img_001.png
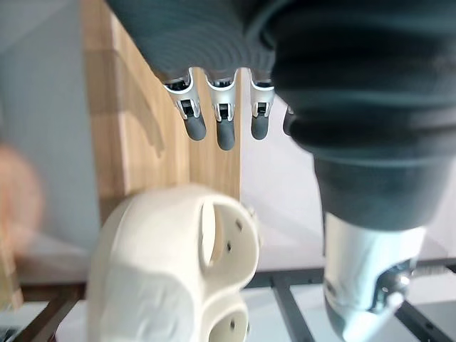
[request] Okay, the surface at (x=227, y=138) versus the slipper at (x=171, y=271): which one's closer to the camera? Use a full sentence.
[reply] The surface at (x=227, y=138) and the slipper at (x=171, y=271) differ in depth, and the closer of them is the slipper at (x=171, y=271).
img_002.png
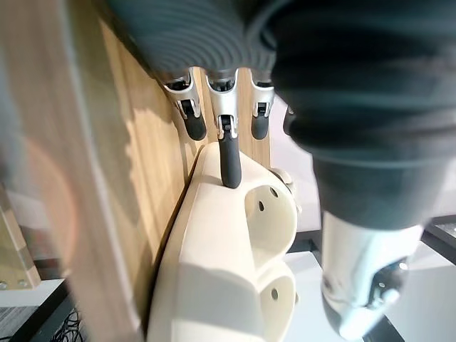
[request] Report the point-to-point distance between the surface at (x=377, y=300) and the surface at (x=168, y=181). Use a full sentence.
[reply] The straight-line distance between the surface at (x=377, y=300) and the surface at (x=168, y=181) is 9.7 cm.
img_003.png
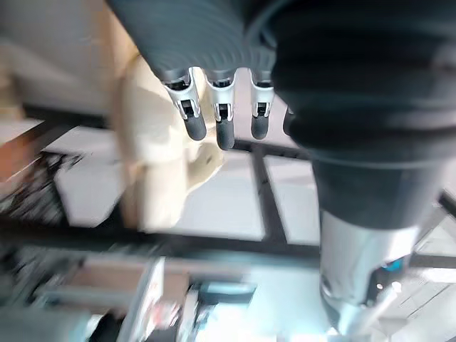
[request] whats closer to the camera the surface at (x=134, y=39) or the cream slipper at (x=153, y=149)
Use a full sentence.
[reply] Of the surface at (x=134, y=39) and the cream slipper at (x=153, y=149), the shallower in depth is the surface at (x=134, y=39).
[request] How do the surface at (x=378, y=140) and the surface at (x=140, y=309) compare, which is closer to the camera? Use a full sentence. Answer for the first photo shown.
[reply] Measured from the camera, the closer of the surface at (x=378, y=140) and the surface at (x=140, y=309) is the surface at (x=378, y=140).
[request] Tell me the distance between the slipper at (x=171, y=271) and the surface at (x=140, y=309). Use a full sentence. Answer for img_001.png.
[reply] distance from the slipper at (x=171, y=271) to the surface at (x=140, y=309) is roughly 1.8 cm
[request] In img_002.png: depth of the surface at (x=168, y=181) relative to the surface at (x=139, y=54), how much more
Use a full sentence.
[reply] How much farther the surface at (x=168, y=181) is than the surface at (x=139, y=54) from the camera: 6.1 cm.
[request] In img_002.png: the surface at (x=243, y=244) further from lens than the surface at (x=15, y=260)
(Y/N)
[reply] N
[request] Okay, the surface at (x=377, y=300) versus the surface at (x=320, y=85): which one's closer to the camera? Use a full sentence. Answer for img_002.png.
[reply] Between the surface at (x=377, y=300) and the surface at (x=320, y=85), the lens is nearest to the surface at (x=320, y=85).
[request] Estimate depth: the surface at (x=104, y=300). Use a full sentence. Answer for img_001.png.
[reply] The camera sees the surface at (x=104, y=300) at a depth of 8.8 cm.
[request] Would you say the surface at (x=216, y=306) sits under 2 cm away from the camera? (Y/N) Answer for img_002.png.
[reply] N
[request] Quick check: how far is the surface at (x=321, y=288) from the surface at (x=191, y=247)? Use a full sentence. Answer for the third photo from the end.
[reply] The surface at (x=321, y=288) and the surface at (x=191, y=247) sit about 42.7 cm from each other.
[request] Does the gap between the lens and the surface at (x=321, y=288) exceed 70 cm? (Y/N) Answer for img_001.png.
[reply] N
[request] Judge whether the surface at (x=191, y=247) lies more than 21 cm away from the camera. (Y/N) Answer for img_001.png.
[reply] N
